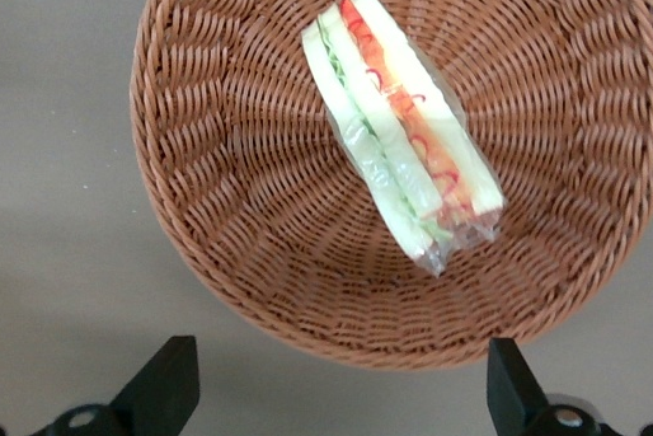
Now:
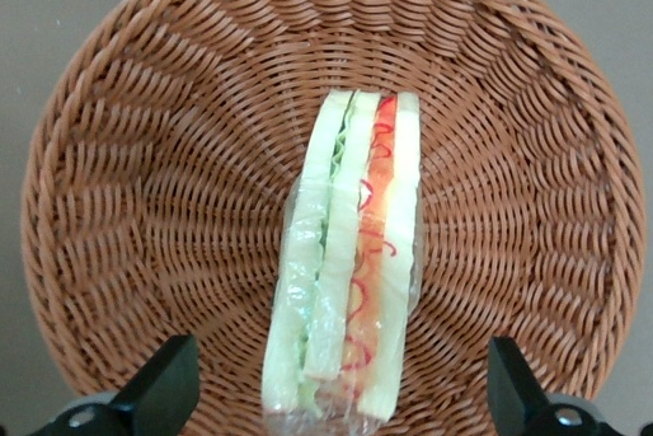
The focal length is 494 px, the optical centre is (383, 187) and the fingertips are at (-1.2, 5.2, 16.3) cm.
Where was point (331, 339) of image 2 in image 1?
[420, 184]
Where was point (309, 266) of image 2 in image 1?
[372, 152]
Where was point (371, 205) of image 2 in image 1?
[384, 81]
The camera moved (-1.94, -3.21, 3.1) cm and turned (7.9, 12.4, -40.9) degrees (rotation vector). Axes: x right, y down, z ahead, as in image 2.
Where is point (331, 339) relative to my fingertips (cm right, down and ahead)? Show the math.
Match in image 1: (420, 184)
Lens distortion: small
Without the rotation = (420, 184) rotated by (-7.9, -12.4, 40.9) degrees = (290, 236)
Parallax in y = 236 - 339 = -103 px
Pixels from centre = 236 - 187 = 49 px
Depth = (focal length * move down - pixels from centre * move ahead) / parallax = (494 * (-3.21) - 49 * 3.1) / (-103) = (-1585.74 - 151.9) / (-103) = -1737.64 / (-103) = 16.9 cm
Right of the camera = (x - centre x) * depth / focal length = (331 - 383) * 16.9 / 494 = -1.8 cm
Down from the camera = (y - centre y) * depth / focal length = (339 - 187) * 16.9 / 494 = 5.2 cm
Offset = (right, down, depth) - fingertips = (-1.8, 5.2, 16.9) - (-1.2, 5.2, 16.3) = (-0.6, 0.0, 0.6) cm
Between the fingers? maybe
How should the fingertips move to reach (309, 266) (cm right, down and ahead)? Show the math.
Match in image 1: (372, 152)
Lens distortion: small
Without the rotation = (372, 152) rotated by (-7.9, -12.4, 40.9) degrees = (275, 179)
Parallax in y = 179 - 266 = -87 px
Pixels from centre = 179 - 187 = -8 px
Depth = (focal length * move down - pixels from centre * move ahead) / parallax = (494 * (-3.21) - (-8) * 3.1) / (-87) = (-1585.74 - (-24.8)) / (-87) = -1560.94 / (-87) = 17.9 cm
Right of the camera = (x - centre x) * depth / focal length = (309 - 383) * 17.9 / 494 = -2.7 cm
Down from the camera = (y - centre y) * depth / focal length = (266 - 187) * 17.9 / 494 = 2.9 cm
Offset = (right, down, depth) - fingertips = (-2.7, 2.9, 17.9) - (-1.2, 5.2, 16.3) = (-1.5, -2.3, 1.6) cm
Between the fingers? no
